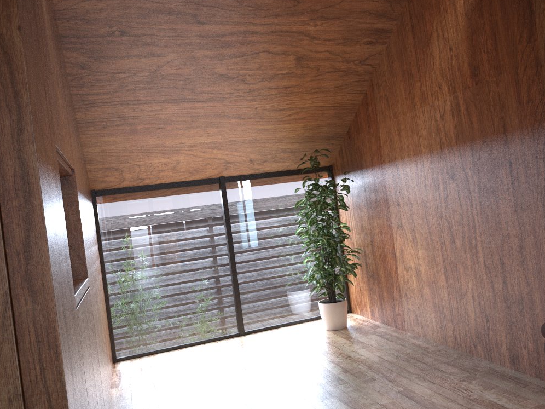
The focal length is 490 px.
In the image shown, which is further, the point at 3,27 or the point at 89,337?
the point at 89,337

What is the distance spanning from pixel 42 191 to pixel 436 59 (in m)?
2.71

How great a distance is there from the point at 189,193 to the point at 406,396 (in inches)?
108

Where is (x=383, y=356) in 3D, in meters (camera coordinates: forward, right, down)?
(3.54, 0.82, 1.11)

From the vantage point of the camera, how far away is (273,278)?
487 centimetres

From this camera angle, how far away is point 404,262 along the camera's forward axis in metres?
3.99

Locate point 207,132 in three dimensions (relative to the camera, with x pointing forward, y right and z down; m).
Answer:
(4.15, -0.55, -0.61)

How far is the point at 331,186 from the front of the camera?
14.9 feet

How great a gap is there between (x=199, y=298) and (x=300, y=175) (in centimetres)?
160

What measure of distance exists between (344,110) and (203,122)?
1285mm

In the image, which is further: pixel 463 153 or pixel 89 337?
pixel 463 153

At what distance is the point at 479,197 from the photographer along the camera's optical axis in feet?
10.0

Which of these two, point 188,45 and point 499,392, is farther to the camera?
point 188,45

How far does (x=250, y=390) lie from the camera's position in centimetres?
322

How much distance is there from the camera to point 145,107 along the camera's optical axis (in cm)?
373

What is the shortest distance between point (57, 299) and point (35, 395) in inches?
11.3

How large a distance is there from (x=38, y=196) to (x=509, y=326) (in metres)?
2.71

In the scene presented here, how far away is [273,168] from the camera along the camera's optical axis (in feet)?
15.9

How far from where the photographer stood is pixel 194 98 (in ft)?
12.4

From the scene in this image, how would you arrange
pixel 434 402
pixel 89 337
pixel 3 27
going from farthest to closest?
pixel 434 402, pixel 89 337, pixel 3 27

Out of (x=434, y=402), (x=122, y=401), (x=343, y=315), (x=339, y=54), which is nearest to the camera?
(x=434, y=402)

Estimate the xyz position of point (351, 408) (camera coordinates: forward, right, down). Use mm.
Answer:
(2727, 446, 1148)

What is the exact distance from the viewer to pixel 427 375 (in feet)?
10.0
